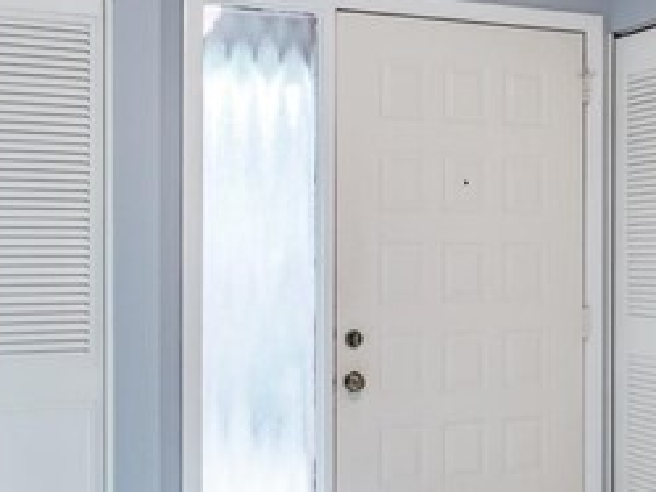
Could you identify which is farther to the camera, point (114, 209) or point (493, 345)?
point (493, 345)

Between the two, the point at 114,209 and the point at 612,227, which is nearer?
the point at 114,209

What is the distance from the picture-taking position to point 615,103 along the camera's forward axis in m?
3.66

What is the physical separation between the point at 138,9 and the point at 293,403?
1320 millimetres

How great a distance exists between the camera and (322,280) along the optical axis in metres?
3.33

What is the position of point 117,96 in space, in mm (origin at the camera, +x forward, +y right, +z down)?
(2957, -593, -427)

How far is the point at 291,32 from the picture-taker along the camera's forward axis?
3349mm

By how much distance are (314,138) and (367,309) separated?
586 mm

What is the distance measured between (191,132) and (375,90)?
0.64 meters

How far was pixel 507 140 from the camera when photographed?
11.7ft

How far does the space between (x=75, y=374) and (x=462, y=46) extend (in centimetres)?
167

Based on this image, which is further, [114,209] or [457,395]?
[457,395]

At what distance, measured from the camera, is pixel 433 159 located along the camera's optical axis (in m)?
3.46

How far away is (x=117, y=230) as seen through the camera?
2.97 m

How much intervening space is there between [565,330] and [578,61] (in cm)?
97

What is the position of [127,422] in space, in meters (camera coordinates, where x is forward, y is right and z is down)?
(2.98, -0.56, 0.50)

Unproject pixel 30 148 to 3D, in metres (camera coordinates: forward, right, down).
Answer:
(2.90, -0.82, -0.27)

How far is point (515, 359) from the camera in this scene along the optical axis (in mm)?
3571

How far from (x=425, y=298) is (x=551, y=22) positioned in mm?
1089

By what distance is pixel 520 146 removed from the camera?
3.57 meters

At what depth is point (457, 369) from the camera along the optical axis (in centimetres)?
350
